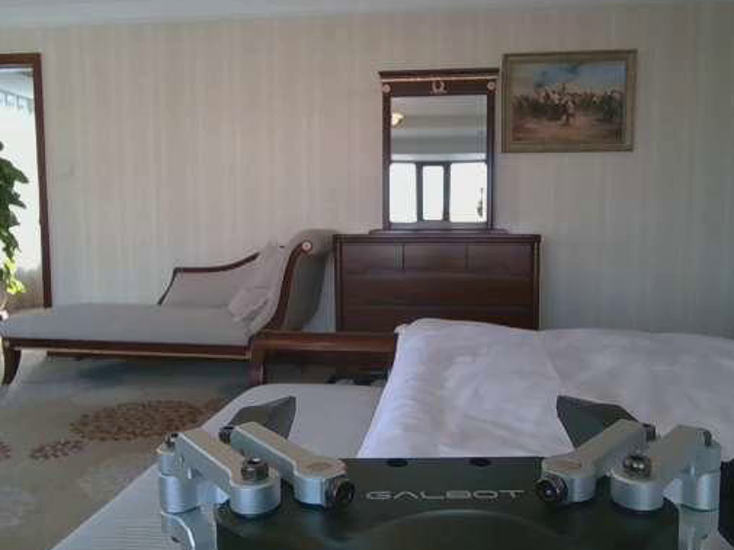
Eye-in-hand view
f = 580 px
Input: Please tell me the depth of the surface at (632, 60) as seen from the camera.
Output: Somewhere near 3.369m.
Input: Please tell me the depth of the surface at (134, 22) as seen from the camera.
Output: Somewhere near 3.830m.
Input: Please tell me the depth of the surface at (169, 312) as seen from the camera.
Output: Somewhere near 3.496m.
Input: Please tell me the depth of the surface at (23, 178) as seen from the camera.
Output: Somewhere near 4.871m.
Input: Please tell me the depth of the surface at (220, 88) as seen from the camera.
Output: Somewhere near 3.778m.
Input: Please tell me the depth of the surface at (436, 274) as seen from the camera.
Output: Somewhere near 3.182m.
